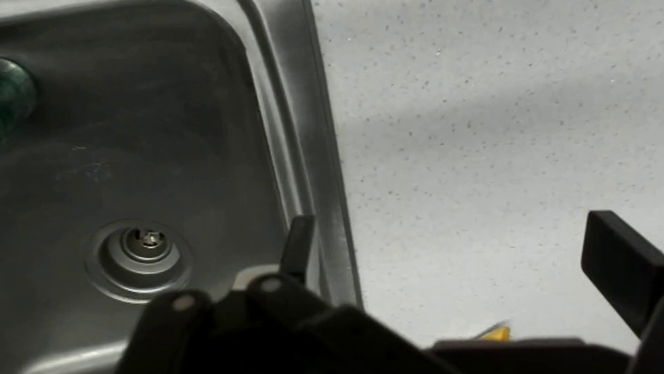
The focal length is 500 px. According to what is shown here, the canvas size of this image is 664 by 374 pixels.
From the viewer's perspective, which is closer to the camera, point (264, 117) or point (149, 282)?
point (264, 117)

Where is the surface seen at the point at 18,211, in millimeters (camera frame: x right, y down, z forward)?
(-316, 24, 521)

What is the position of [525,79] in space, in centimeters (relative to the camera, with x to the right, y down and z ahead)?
(14.8, -8.3, 37.5)

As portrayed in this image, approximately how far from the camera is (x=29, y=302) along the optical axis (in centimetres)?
58.0

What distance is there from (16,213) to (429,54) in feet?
1.443

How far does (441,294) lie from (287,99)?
247 mm

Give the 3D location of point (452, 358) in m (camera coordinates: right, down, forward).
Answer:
(0.023, 0.033, 0.094)

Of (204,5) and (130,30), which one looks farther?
(130,30)

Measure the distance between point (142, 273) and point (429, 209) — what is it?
1.175 ft

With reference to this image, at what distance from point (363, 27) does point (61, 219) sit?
1.265 feet

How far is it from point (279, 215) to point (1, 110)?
22.4 cm

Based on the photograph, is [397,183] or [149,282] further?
[149,282]

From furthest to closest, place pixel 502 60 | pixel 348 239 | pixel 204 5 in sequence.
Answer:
pixel 348 239 → pixel 502 60 → pixel 204 5

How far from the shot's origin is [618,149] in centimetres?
41.8

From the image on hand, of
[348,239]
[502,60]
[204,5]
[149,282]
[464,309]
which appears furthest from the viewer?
[149,282]

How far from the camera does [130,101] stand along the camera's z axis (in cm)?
47.1

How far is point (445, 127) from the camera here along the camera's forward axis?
389 mm

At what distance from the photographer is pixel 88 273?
1.884 feet

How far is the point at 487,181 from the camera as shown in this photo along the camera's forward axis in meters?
0.419

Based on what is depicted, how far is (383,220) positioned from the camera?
0.428 meters

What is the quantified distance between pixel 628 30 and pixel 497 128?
11.8 centimetres

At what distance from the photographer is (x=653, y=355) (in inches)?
3.28

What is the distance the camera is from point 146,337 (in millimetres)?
100
